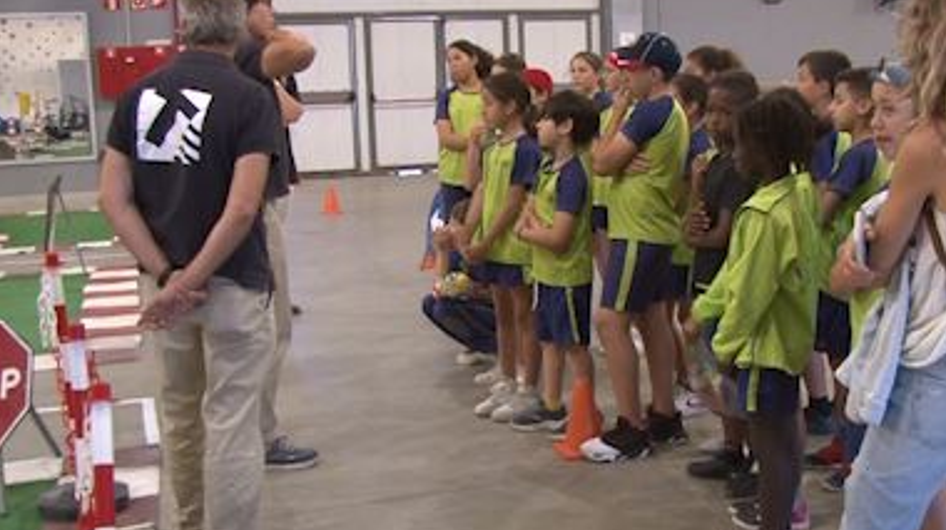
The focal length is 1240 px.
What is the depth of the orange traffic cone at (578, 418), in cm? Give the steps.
Edges: (591, 380), (568, 460)
Real size ≈ 31.9 cm
Size in the image = √((591 - 568)² + (460 - 380)²) = 83 px
Distance = focal length × real size / size in the image = 1240 × 31.9 / 83 = 476.6 cm
